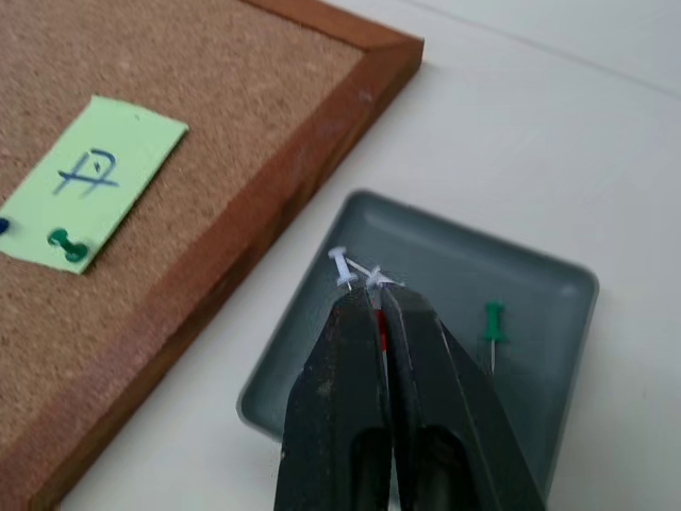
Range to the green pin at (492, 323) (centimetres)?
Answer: 13.8
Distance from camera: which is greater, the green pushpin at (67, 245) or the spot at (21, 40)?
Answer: spot at (21, 40)
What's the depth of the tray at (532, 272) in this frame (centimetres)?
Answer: 14.3
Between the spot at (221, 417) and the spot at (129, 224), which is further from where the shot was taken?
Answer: spot at (129, 224)
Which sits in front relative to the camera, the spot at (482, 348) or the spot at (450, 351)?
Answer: spot at (450, 351)
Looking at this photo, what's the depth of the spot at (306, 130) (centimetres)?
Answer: 16.8
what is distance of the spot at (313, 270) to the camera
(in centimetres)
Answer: 14.5
